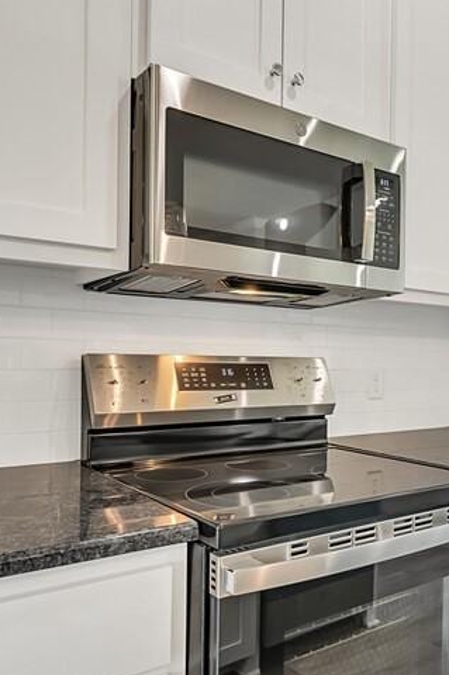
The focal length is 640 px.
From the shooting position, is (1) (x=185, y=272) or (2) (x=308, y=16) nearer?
(1) (x=185, y=272)

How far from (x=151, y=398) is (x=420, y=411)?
120cm

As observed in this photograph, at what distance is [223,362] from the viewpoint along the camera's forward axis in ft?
5.91

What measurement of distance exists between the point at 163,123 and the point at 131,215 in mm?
198

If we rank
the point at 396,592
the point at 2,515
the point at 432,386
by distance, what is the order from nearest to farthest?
1. the point at 2,515
2. the point at 396,592
3. the point at 432,386

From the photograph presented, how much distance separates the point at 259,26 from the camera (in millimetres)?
1568

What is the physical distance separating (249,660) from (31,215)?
3.00 feet

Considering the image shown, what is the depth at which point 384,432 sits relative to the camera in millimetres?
2261

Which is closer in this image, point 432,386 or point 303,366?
point 303,366

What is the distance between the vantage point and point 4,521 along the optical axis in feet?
3.49

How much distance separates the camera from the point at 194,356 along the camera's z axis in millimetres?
1756

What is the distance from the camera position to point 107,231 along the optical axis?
1.36 m

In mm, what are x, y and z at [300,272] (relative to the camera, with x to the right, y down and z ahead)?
(183, -154, 1533)

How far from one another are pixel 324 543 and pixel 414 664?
439mm

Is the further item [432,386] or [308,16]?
[432,386]

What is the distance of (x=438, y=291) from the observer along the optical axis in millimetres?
1980

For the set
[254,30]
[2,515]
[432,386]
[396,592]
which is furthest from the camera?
[432,386]

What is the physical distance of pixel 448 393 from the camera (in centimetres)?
250

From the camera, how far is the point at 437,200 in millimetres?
1984

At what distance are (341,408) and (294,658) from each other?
1.10 metres

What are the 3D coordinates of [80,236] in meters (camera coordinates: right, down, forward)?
(-0.29, -0.20, 1.33)

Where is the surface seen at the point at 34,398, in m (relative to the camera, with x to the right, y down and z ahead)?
(-0.46, 0.15, 1.57)

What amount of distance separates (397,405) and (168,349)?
981 mm
